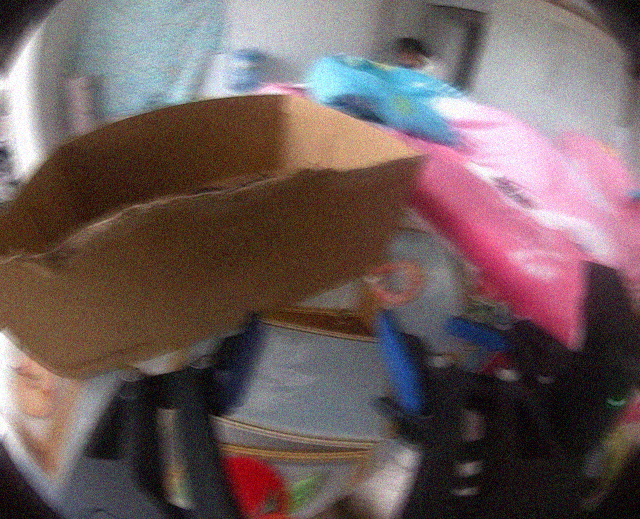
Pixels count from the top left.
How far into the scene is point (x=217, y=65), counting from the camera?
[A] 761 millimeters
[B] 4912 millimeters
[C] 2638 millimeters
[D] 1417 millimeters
[D] 1417 millimeters
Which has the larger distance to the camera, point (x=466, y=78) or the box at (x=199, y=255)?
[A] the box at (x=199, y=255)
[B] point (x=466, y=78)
[B] point (x=466, y=78)
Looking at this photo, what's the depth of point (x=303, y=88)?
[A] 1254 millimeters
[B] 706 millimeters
[B] 706 millimeters
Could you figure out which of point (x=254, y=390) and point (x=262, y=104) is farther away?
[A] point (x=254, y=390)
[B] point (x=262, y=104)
[B] point (x=262, y=104)
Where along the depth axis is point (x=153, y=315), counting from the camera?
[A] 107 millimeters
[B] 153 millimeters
[A] 107 millimeters
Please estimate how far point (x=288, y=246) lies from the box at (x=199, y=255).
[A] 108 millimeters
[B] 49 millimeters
[B] 49 millimeters
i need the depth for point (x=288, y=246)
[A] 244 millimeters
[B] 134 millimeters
[B] 134 millimeters
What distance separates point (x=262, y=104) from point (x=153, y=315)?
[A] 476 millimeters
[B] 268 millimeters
[B] 268 millimeters
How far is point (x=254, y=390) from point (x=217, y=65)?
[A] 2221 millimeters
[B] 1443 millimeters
[A] 2221 millimeters
